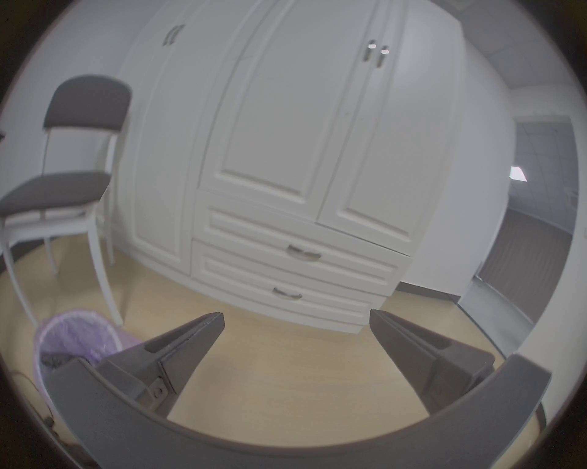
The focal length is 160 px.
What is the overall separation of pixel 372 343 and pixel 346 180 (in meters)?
0.74

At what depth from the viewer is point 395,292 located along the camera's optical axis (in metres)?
1.17

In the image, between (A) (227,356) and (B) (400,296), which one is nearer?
(A) (227,356)

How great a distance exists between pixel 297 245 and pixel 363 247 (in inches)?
8.46

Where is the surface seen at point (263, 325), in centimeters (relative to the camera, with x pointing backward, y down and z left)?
(-58.4, 36.7, 12.1)

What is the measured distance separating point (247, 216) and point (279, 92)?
387 mm

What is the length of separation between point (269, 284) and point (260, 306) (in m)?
0.13

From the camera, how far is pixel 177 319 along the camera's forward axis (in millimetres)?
456

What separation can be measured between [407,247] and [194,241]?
2.550ft

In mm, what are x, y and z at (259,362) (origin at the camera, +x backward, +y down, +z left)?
(-433, 422, 111)

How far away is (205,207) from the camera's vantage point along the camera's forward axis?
0.48 meters

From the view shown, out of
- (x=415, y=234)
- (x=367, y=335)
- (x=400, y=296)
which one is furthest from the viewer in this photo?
(x=400, y=296)

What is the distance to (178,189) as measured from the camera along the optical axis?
0.46 meters

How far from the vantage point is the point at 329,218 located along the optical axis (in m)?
0.48

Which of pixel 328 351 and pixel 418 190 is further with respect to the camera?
pixel 328 351

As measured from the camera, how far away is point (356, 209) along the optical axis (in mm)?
465

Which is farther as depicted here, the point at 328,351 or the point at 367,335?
the point at 367,335

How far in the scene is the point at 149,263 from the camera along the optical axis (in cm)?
58.5

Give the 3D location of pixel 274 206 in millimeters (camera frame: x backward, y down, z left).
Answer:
(-471, -87, 56)

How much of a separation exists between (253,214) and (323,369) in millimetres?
600

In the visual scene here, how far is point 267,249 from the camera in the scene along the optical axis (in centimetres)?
51.5

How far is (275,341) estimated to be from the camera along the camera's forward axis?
534 millimetres

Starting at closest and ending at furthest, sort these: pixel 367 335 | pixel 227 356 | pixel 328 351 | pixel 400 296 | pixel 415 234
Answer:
1. pixel 227 356
2. pixel 415 234
3. pixel 328 351
4. pixel 367 335
5. pixel 400 296
